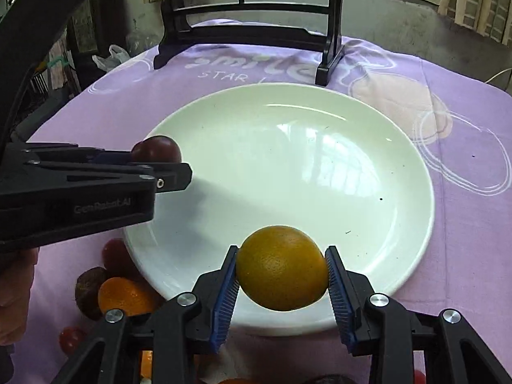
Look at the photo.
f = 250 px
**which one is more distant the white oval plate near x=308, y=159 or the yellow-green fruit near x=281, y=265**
white oval plate

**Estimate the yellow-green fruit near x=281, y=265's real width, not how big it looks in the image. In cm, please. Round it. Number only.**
4

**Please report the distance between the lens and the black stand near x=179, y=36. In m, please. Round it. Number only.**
0.44

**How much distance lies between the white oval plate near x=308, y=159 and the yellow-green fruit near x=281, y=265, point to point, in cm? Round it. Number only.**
15

